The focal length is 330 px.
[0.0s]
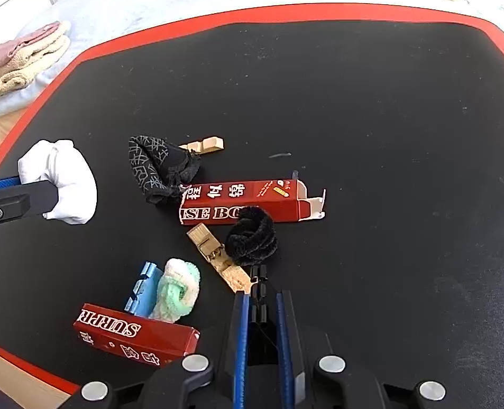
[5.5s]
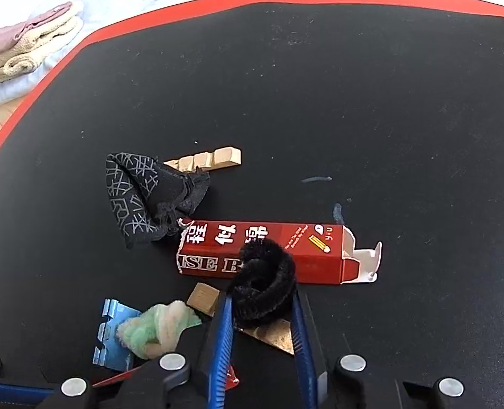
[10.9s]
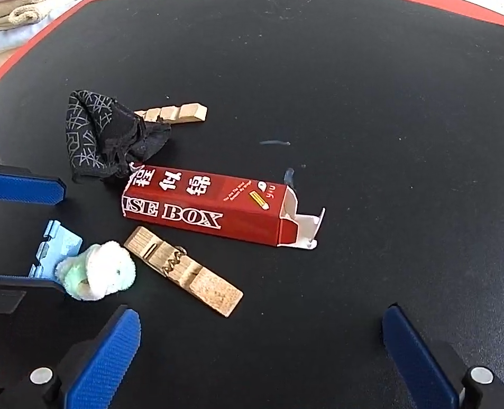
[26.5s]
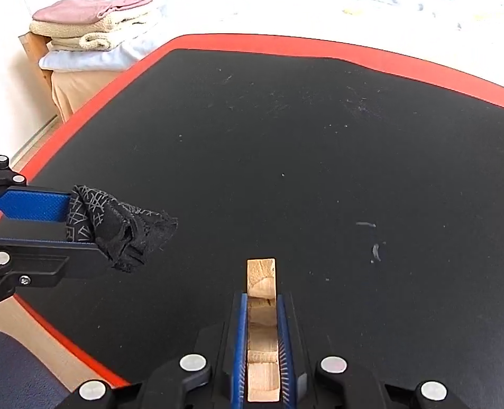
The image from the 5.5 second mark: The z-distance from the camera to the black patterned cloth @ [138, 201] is 13cm.
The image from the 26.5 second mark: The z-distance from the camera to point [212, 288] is 22cm.
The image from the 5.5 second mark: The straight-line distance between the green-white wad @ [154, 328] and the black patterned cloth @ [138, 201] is 5cm.
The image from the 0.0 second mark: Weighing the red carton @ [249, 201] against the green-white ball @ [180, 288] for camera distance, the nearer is the green-white ball.
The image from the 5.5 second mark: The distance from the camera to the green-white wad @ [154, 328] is 12cm.
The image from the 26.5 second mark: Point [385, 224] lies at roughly 24cm from the camera.
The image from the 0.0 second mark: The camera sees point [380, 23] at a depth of 35cm.
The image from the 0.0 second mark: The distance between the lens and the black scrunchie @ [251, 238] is 17cm.
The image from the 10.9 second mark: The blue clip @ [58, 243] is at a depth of 13cm.
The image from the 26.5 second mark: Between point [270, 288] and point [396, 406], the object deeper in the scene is point [270, 288].
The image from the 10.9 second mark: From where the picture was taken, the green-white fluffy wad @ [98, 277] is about 11cm away.
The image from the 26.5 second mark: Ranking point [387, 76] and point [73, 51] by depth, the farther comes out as point [73, 51].
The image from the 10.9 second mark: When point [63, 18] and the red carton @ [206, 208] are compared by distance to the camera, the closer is the red carton @ [206, 208].
